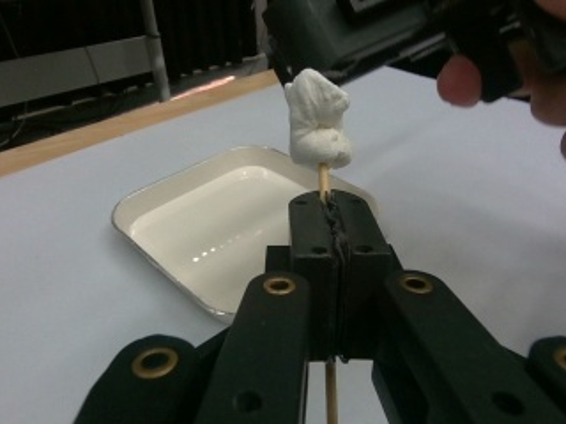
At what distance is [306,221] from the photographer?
0.304ft

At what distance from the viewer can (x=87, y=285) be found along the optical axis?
244 mm

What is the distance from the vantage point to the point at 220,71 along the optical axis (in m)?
2.430

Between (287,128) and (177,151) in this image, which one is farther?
(287,128)

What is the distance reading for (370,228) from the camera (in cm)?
8.7

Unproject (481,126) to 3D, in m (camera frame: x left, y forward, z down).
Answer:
(-0.224, 0.426, -0.096)

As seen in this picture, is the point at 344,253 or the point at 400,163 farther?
the point at 400,163

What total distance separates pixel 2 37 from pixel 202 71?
107.1 cm

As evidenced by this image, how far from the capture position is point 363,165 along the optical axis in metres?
0.360

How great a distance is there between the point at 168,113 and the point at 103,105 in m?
1.773

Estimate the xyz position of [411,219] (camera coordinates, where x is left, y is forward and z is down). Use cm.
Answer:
(-9.9, 29.4, 0.6)

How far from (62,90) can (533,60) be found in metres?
1.857

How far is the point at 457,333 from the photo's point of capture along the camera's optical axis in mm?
60

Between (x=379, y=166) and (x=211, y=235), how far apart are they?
17.2 centimetres

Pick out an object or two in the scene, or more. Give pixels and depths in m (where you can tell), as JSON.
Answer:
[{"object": "tray", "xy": [186, 174], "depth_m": 0.315}, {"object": "thin wooden skewer", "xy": [324, 181]}]

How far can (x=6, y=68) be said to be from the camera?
4.724ft

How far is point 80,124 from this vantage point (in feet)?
6.070
